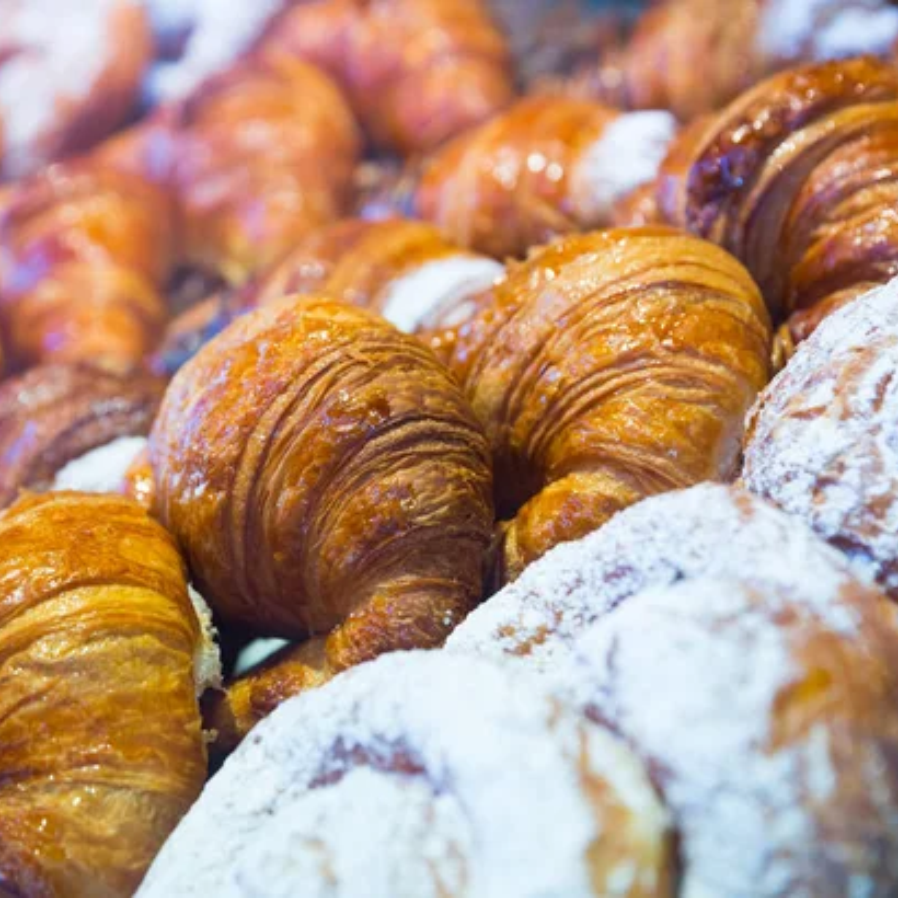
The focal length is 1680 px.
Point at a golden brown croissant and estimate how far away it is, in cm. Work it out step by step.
Position in the image: (323, 491)
Opposite edges: (301, 298), (344, 666)
Size in the image = √((344 - 301)² + (666 - 298)²) = 371 px
Real size ≈ 8.5 cm
Distance from the camera = focal length × real size / size in the image = 1680 × 8.5 / 371 = 38.5 cm
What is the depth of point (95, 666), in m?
0.357
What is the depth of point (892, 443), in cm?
33.8
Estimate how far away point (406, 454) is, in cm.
38.2
